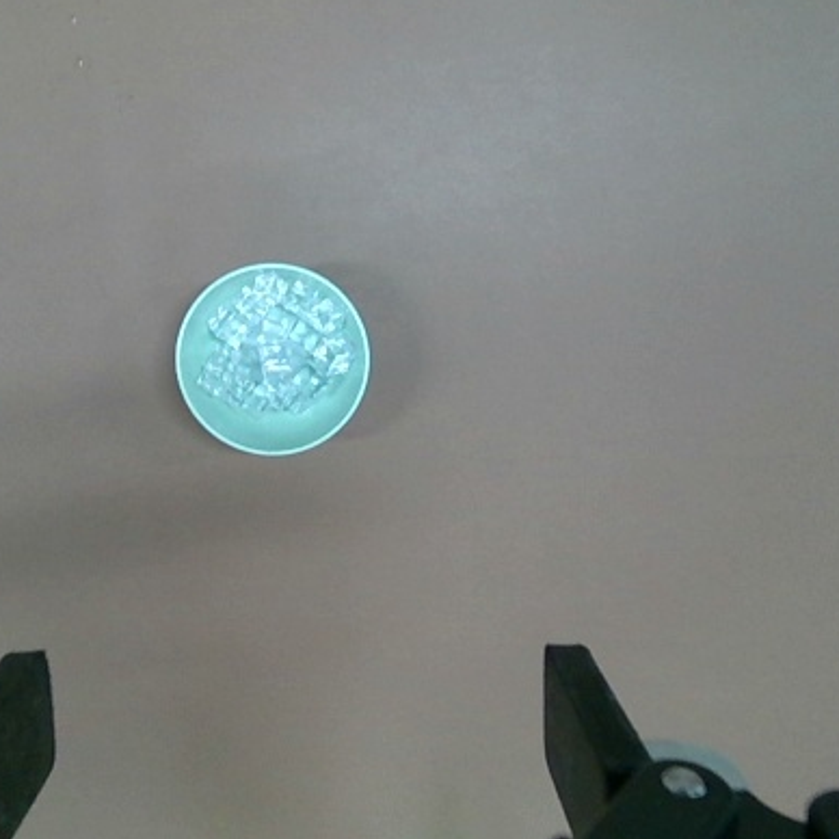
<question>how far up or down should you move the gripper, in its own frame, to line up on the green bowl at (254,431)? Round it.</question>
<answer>4 cm down</answer>
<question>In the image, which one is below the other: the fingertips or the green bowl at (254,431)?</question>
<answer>the fingertips</answer>
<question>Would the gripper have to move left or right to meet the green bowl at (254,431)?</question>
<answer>left</answer>
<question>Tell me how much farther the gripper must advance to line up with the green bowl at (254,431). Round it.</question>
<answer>44 cm</answer>
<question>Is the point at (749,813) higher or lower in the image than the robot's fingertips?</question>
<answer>lower</answer>
